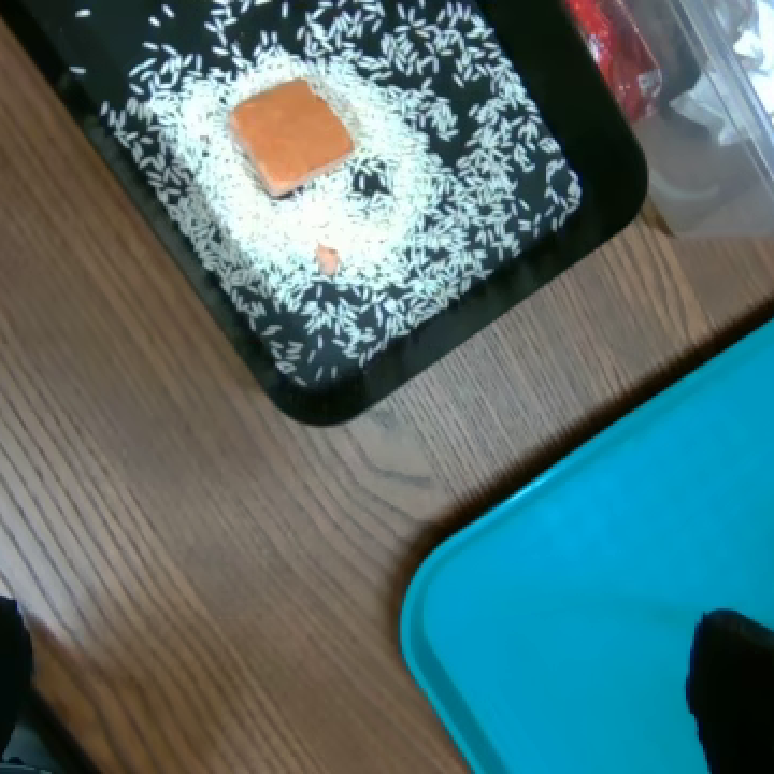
In the gripper frame, the vertical correction needed to align with the black tray seen at (x=84, y=67) is seven centimetres up.
The axial distance from the jaws to the black tray seen at (x=84, y=67) is twenty-four centimetres.
The sideways correction needed to align the end effector with the black tray seen at (x=84, y=67) is eleven centimetres to the left.
